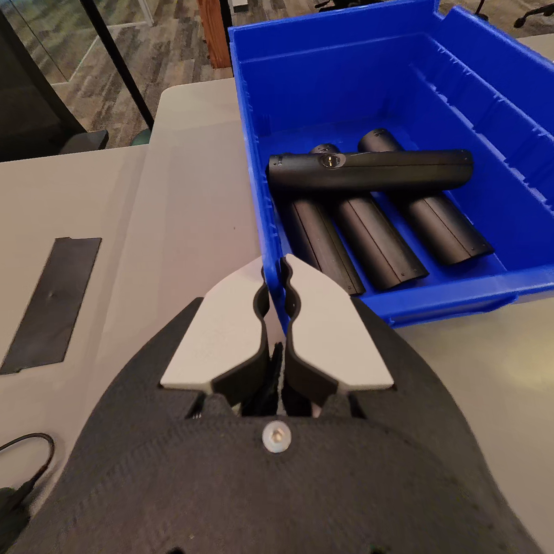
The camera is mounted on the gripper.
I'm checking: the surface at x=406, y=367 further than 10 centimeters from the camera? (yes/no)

No

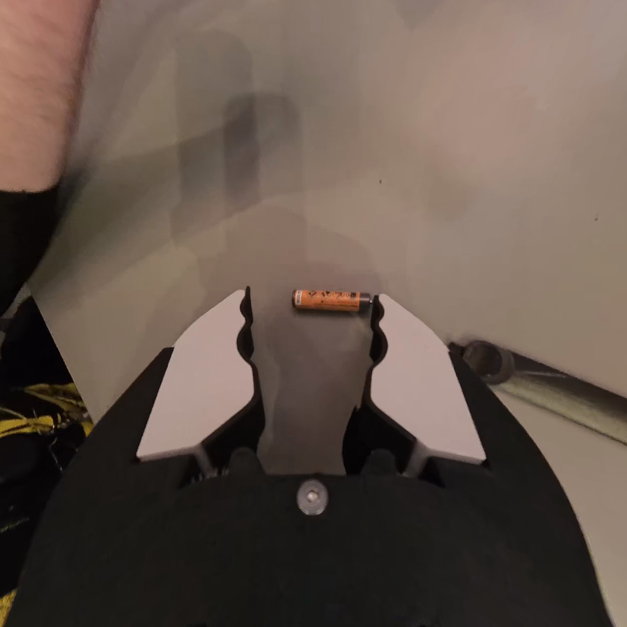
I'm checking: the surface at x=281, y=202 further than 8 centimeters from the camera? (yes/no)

Yes

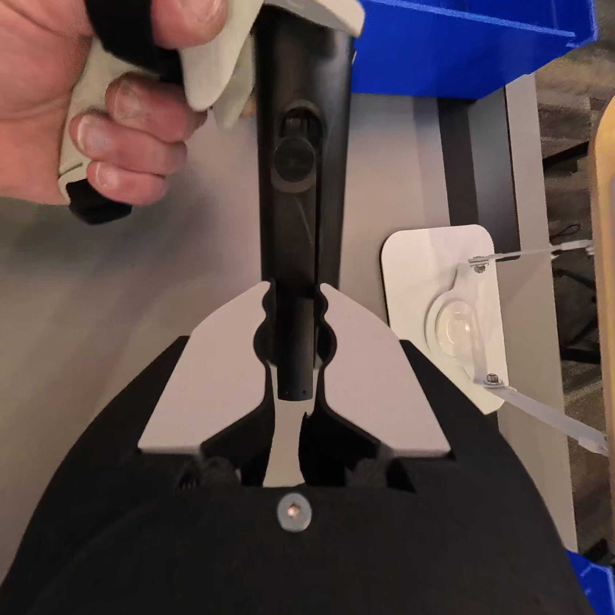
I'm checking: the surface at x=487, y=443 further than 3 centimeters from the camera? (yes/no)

Yes

